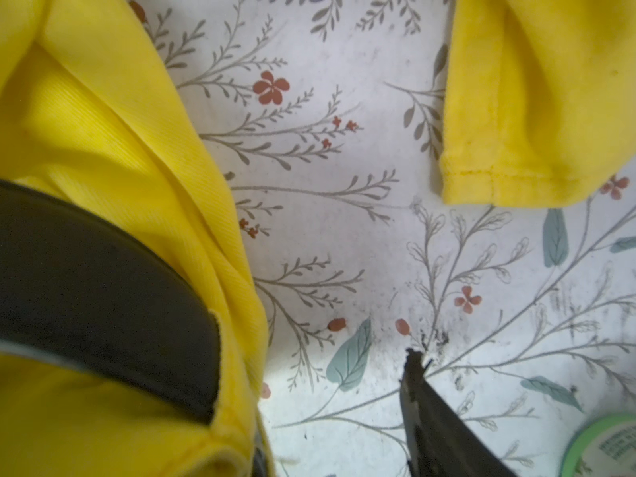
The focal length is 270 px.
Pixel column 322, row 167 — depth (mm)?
Around 120mm
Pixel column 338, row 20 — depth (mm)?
Around 117mm
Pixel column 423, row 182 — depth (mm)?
Around 124mm
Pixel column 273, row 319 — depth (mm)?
Around 122mm
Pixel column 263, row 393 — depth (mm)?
Around 124mm
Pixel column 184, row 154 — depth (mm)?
Around 96mm
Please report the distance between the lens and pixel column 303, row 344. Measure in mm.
Around 124mm
